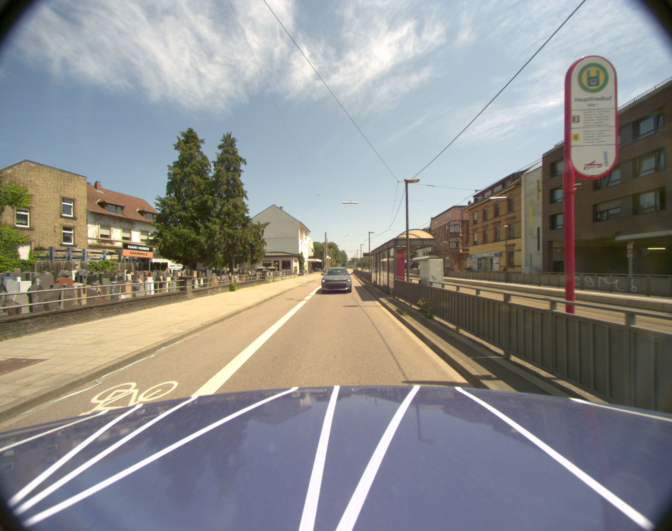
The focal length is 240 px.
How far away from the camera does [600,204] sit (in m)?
21.4

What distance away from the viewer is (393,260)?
10.2 meters

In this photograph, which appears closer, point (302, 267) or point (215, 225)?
point (215, 225)

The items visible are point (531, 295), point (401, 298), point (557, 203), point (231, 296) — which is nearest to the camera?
point (401, 298)

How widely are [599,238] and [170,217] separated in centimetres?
4340

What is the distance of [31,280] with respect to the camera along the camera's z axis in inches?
430

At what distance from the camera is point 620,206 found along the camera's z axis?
19644 millimetres

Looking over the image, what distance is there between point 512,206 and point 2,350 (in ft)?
149

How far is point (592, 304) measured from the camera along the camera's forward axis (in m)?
10.5

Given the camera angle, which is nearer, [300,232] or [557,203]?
[557,203]

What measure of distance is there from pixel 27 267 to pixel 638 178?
5447 cm

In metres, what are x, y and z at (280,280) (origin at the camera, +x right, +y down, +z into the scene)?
(-6.08, 1.28, 25.01)

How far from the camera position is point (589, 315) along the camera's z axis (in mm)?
8268

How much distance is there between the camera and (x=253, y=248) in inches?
1069

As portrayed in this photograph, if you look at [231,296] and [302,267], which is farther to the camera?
[302,267]

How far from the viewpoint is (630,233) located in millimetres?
18990

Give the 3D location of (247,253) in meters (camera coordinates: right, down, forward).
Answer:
(-9.49, -1.57, 24.97)

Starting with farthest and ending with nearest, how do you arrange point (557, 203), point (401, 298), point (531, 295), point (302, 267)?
point (302, 267) > point (557, 203) > point (531, 295) > point (401, 298)

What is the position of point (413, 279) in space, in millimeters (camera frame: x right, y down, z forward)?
(10253, 1506, 31578)

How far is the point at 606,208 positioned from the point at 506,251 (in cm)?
1332

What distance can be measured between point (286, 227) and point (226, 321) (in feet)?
133

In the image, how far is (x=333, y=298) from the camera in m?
12.8

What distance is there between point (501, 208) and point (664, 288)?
29.2 meters
